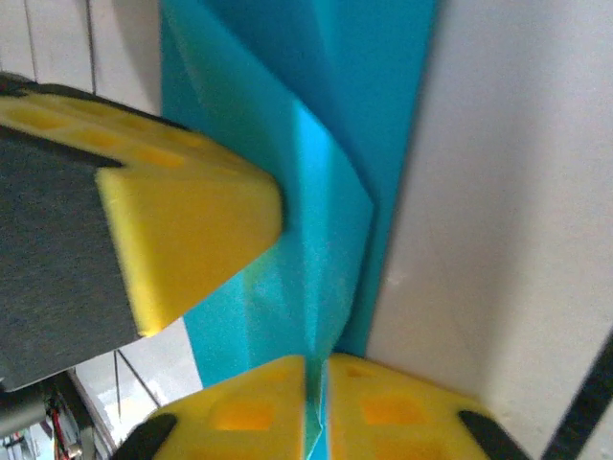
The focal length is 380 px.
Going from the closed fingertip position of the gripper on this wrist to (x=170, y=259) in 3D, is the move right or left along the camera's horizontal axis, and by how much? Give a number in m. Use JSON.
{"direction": "left", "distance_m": 0.028}

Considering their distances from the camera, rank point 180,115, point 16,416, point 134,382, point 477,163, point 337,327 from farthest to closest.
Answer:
point 16,416, point 134,382, point 180,115, point 337,327, point 477,163

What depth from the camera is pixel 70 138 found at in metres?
0.07

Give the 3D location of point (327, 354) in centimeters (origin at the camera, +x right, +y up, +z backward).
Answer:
(0.5, -2.7, -8.6)

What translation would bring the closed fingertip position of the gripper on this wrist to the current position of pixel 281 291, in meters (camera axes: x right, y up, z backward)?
(-0.008, 0.020, -0.003)

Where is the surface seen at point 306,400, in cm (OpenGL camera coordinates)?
(0.0, -3.4, -7.8)

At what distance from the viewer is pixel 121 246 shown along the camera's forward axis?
0.07m

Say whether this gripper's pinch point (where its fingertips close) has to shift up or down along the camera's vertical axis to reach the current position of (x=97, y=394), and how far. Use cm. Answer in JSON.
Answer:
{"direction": "down", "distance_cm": 8.6}

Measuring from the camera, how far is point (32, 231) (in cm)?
6.4

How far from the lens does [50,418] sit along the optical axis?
35.9cm

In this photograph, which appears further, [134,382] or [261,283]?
[134,382]

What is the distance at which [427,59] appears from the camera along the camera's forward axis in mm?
64

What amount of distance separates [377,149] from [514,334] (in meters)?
0.04

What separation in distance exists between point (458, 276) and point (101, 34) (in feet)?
0.55

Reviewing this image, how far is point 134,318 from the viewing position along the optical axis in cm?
7.4

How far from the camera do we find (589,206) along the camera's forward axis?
5.2 centimetres

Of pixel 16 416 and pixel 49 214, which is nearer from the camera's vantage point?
pixel 49 214

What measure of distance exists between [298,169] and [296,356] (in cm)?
4.2

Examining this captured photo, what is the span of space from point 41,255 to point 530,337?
3.31 inches

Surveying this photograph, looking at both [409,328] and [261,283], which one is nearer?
[409,328]

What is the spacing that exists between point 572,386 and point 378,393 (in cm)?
3.1

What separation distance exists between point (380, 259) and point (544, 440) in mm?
41

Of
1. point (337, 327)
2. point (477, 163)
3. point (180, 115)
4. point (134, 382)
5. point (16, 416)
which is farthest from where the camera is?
point (16, 416)

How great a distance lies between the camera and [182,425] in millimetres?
61

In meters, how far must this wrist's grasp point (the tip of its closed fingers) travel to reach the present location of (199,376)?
0.06

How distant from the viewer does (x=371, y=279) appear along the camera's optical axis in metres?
0.08

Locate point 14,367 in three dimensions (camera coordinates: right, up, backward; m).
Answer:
(-0.058, -0.027, -0.075)
